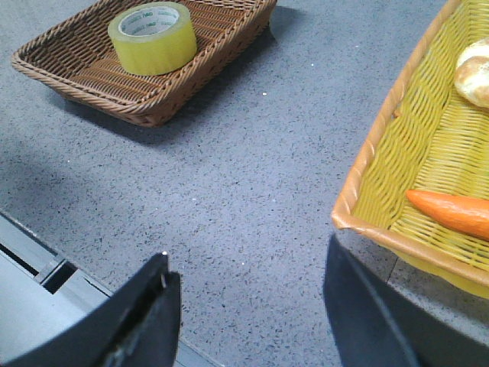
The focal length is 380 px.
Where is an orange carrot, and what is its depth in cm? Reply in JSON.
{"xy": [464, 214], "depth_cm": 29.4}
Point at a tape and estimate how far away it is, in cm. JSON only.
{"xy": [158, 34], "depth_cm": 47.8}
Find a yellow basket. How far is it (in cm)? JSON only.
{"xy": [426, 143], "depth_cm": 37.3}
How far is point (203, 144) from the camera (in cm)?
43.0
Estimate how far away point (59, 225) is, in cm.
37.8
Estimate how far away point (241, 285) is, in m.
0.314
